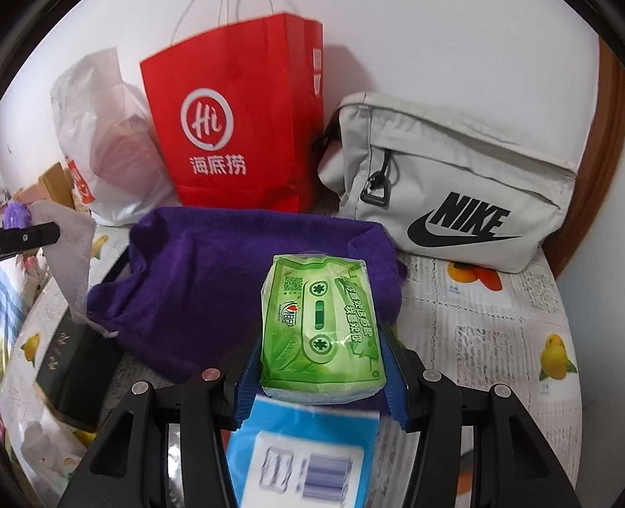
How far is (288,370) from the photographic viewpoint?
9.0 cm

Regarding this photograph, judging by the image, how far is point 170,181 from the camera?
37.4cm

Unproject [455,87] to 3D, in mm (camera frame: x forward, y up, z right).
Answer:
(254, 243, 201)

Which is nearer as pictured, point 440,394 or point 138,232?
point 440,394

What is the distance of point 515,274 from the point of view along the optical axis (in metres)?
0.266

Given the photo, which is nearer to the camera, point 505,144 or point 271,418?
point 271,418

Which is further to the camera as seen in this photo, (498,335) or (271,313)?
(498,335)

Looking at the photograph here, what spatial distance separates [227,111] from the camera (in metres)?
0.244

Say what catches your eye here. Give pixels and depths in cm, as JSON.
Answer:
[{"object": "green tissue pack", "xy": [320, 324], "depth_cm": 10.5}, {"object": "red bag", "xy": [235, 130], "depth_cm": 25.9}, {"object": "newspaper", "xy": [478, 312], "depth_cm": 23.1}]

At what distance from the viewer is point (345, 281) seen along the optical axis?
124 mm

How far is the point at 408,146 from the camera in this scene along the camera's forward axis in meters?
0.226

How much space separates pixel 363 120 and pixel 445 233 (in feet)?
0.504

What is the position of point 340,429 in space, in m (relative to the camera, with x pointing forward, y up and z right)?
(0.118, -0.101, 0.015)

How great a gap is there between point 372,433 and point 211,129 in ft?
1.119

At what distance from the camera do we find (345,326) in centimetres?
10.3

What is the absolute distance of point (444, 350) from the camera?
206mm

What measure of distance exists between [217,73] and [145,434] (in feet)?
1.016

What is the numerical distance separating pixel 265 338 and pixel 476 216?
0.248 metres
